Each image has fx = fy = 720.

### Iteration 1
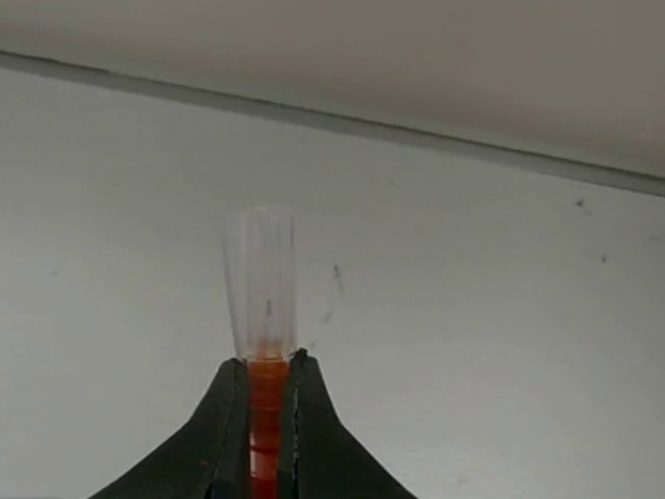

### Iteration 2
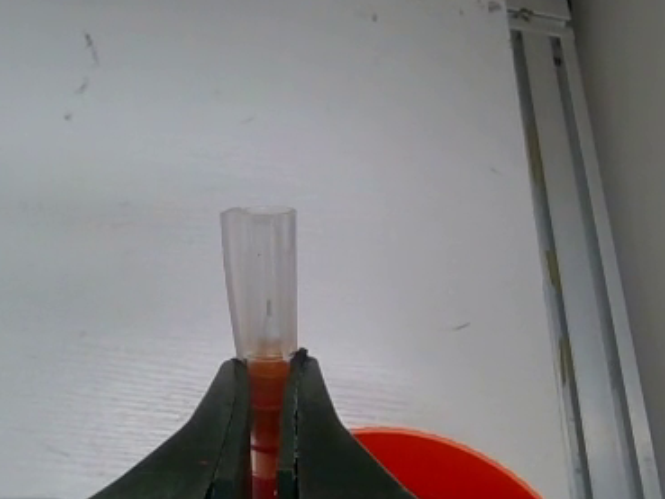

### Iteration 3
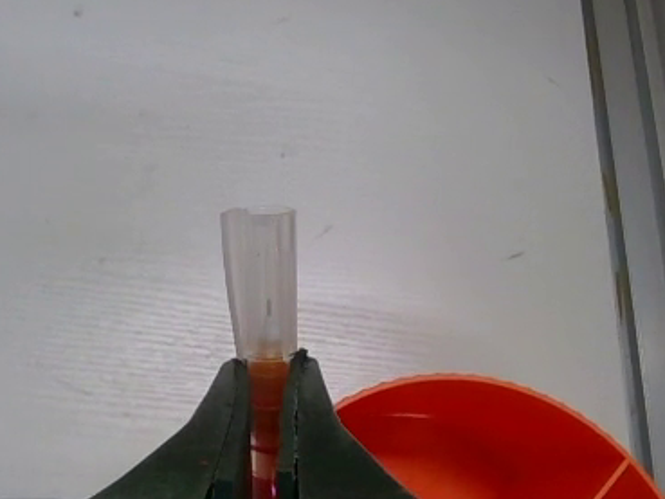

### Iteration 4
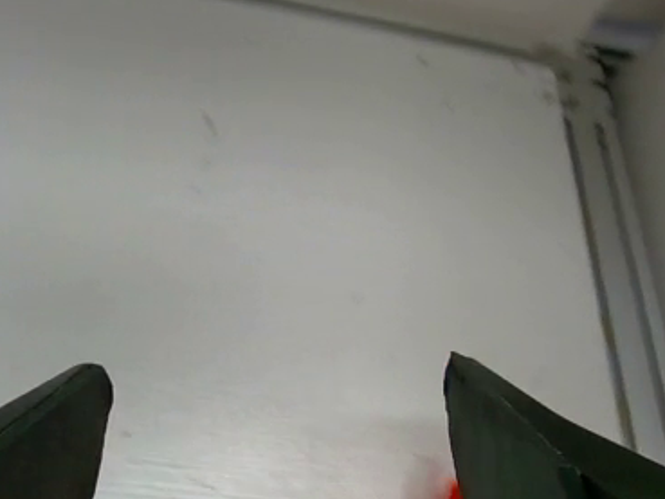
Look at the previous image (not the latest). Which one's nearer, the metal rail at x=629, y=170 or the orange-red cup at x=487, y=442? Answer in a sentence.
Pretty sure it's the orange-red cup.
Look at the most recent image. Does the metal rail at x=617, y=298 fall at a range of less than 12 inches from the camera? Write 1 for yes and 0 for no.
0
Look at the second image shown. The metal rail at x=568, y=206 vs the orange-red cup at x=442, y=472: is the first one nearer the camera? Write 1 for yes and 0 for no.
0
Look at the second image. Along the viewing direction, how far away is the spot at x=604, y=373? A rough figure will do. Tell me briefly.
16 inches from the camera.
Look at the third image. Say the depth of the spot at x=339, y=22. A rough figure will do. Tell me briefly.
Maybe 14 inches.
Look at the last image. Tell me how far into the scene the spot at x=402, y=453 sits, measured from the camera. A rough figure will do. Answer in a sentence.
It's roughly 15 inches from the lens.
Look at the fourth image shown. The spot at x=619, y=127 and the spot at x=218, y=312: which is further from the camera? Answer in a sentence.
My answer is the spot at x=619, y=127.
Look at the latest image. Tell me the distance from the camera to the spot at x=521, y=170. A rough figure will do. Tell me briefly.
Looks like 20 inches.
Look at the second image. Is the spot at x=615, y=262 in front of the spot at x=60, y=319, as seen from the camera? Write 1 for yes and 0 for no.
0
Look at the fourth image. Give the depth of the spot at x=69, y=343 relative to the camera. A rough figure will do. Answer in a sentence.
Its depth is about 14 inches.
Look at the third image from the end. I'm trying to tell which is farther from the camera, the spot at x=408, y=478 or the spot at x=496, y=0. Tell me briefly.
The spot at x=496, y=0, by depth.
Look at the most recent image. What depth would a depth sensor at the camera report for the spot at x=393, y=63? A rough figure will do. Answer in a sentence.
That's 21 inches.
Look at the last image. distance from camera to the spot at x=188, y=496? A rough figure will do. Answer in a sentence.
The depth is 13 inches.
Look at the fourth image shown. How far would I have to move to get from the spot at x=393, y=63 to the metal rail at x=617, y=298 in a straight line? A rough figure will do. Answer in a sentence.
I'd say 9 inches.
